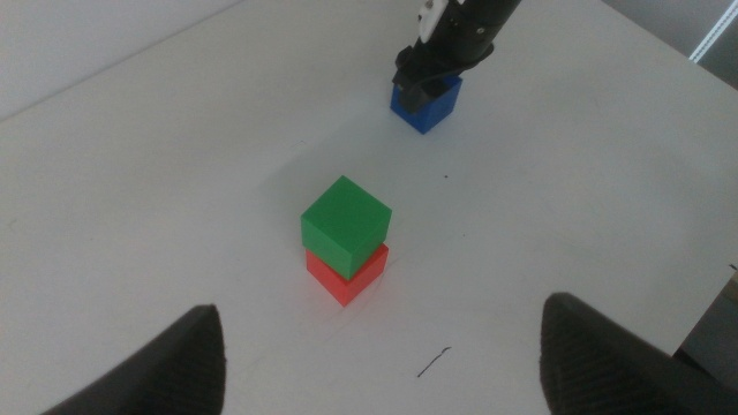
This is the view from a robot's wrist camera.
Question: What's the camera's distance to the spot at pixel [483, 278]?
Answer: The depth is 19.4 in.

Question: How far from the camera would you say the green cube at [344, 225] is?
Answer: I'd estimate 14.9 in.

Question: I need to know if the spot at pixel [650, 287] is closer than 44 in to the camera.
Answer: Yes

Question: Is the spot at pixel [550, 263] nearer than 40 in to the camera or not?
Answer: Yes

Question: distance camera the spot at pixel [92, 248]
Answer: 19.4 in.

